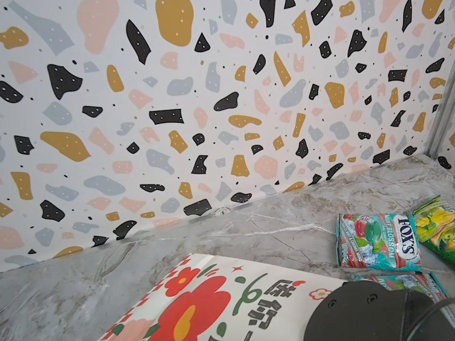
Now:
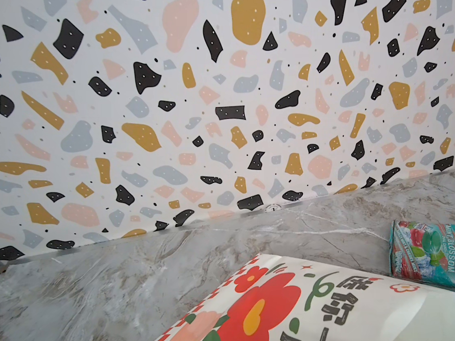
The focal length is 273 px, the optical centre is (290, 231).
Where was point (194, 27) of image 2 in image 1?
[115, 27]
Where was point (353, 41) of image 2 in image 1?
[286, 43]
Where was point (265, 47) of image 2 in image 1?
[197, 49]
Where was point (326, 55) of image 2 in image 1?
[261, 56]
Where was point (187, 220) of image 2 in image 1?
[129, 232]
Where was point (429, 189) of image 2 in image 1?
[369, 182]
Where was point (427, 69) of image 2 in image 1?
[358, 70]
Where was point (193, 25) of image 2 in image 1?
[114, 25]
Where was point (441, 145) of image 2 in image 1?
[377, 140]
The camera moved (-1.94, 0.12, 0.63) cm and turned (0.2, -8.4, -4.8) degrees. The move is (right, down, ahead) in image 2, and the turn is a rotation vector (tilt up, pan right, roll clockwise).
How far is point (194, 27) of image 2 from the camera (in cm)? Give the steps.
In image 1: (115, 27)
Lens distortion: small, but non-square pixels can throw off triangulation
Depth by eye: about 40.8 cm
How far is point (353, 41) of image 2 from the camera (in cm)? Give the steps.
In image 1: (286, 43)
Lens distortion: small, but non-square pixels can throw off triangulation
Depth by eye: about 47.5 cm
